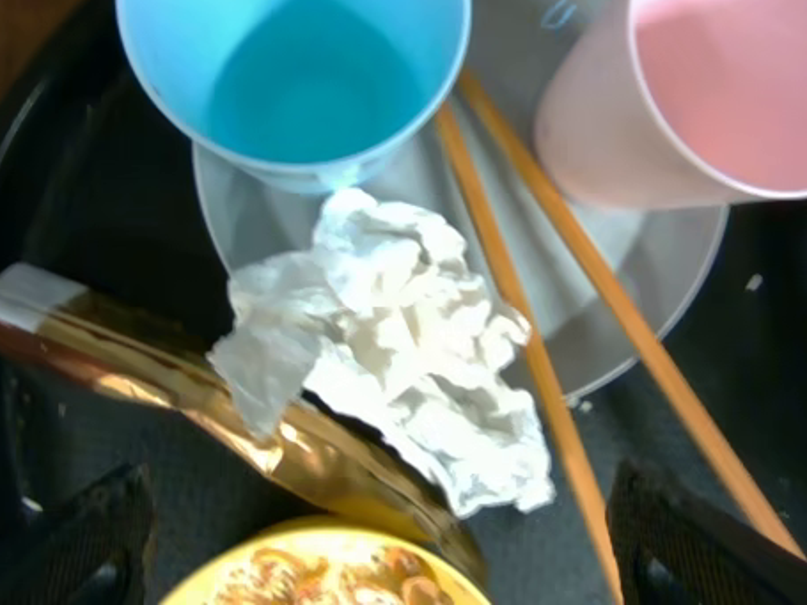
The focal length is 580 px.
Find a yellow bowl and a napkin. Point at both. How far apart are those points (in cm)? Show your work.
Yellow bowl: at (307, 557), depth ≈ 19.6 cm
Napkin: at (375, 327), depth ≈ 16.8 cm
Difference in the image plane ≈ 8.4 cm
Depth difference = 19.6 - 16.8 = 2.8 cm
Straight-line distance = √(difference in the image plane² + depth difference²) = √(8.4² + 2.8²) = 8.9 cm
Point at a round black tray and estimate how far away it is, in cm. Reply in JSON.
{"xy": [804, 355], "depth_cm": 22.4}
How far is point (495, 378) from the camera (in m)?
0.176
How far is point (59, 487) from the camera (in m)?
0.199
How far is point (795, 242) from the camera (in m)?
0.226
